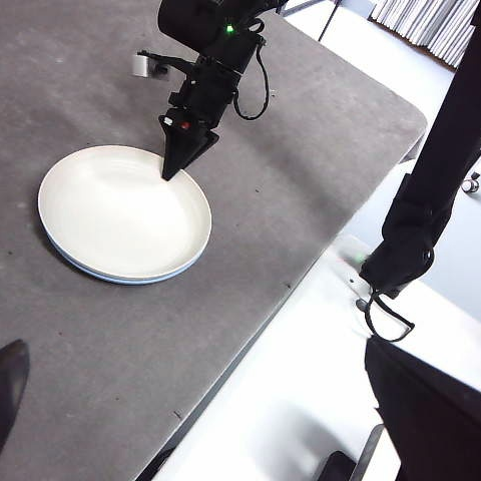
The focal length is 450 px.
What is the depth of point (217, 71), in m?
0.518
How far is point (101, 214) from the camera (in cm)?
55.1
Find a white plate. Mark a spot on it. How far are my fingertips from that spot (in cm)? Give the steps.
Where the fingertips would meet: pixel (202, 350), depth: about 12.3 cm
White plate: pixel (127, 225), depth: about 55.1 cm
Forward = object depth - fingertip depth = 55.1 - 12.3 = 42.8 cm
Right of the fingertips: about -8.7 cm
Down from the fingertips: about -4.8 cm
Total distance = sqrt(forward^2 + right^2 + down^2) = sqrt(42.8^2 + (-8.7)^2 + (-4.8)^2) = 43.9 cm
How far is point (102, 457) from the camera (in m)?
0.400
